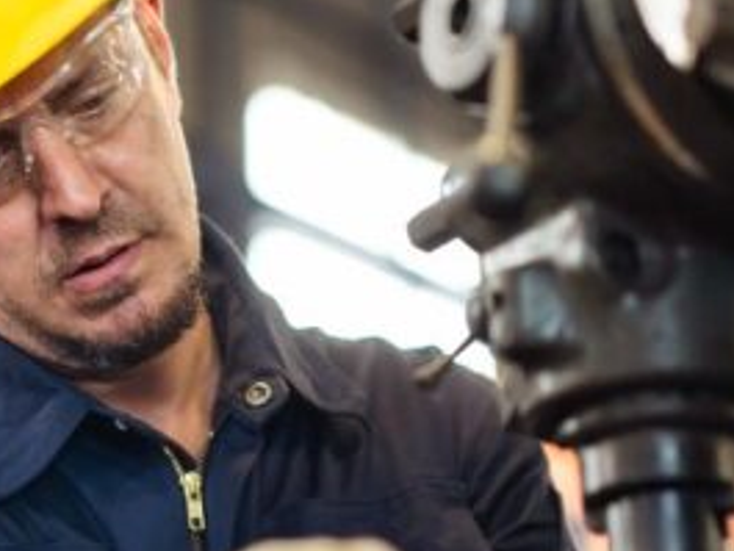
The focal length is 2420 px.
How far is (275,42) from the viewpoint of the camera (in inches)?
260

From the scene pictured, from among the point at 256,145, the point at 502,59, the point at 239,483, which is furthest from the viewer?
the point at 256,145

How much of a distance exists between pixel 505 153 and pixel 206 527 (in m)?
0.58

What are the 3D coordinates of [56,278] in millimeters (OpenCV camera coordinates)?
(-214, 2, 1662)

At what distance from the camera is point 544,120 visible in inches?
43.8

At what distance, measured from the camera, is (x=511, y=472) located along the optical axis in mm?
1699

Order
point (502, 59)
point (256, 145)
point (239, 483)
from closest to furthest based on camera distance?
point (502, 59) < point (239, 483) < point (256, 145)

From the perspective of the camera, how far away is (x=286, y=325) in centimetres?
174

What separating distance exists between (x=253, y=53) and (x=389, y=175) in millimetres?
541

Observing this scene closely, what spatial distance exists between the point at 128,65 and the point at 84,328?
201 mm

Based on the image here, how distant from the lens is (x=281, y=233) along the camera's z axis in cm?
610

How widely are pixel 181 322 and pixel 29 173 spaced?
0.15 meters

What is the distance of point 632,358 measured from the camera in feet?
3.62

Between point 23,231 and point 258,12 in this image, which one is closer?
point 23,231

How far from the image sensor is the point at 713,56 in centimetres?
103

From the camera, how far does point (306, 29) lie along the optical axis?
6735 mm

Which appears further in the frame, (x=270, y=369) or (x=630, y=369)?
(x=270, y=369)

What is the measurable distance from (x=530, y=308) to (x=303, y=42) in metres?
5.62

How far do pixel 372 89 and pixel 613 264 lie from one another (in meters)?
5.77

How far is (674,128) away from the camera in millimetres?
1084

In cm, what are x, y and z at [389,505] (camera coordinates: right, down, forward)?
(2, 16, 164)

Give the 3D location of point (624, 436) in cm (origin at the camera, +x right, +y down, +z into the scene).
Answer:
(12, 7, 112)
